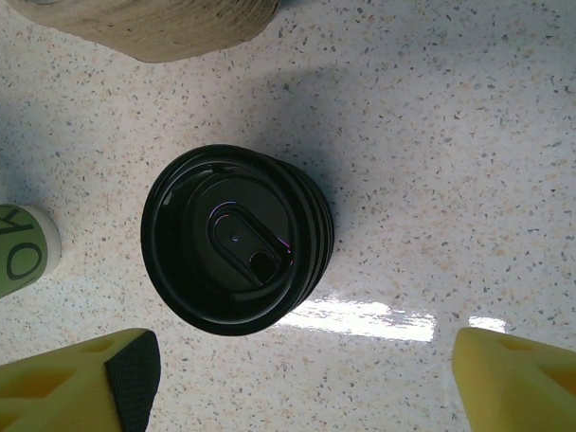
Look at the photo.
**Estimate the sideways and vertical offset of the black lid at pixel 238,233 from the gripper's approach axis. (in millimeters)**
left 32, down 23

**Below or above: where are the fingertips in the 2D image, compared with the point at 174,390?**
Above.

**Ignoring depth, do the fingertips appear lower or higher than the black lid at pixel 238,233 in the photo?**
Lower.

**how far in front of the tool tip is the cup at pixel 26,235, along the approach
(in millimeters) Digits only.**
164

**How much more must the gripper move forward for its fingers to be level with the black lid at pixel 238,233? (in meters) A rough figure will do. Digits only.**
0.10

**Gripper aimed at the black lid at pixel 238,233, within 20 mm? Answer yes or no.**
No.

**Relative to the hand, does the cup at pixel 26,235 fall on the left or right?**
left

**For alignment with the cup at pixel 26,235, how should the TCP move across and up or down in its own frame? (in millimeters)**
left 202, down 65

